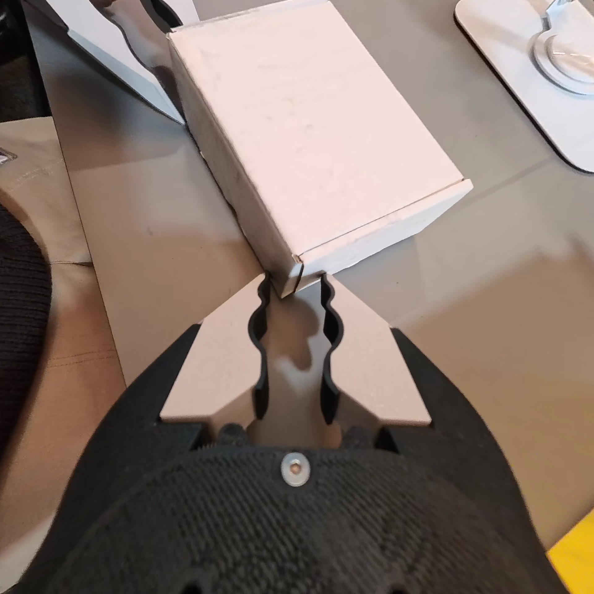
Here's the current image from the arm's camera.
Prompt: hey which is further back, the spot at pixel (187, 352) or the spot at pixel (83, 204)
Response: the spot at pixel (83, 204)

Prompt: hey which is further back, the spot at pixel (548, 10) or the spot at pixel (109, 109)
Response: the spot at pixel (548, 10)

Prompt: hey which is further back, the spot at pixel (526, 481) or the spot at pixel (47, 43)
Response: the spot at pixel (47, 43)

Prompt: How far apart, point to point, are the spot at pixel (526, 481) and the spot at pixel (109, 109)?
Response: approximately 37.0 cm

Prompt: Estimate how far the spot at pixel (47, 43) lies from the spot at pixel (83, 204) in the physical scene.
Response: approximately 14.8 cm

Prompt: what depth is the spot at pixel (3, 293) at
Response: approximately 18.4 cm

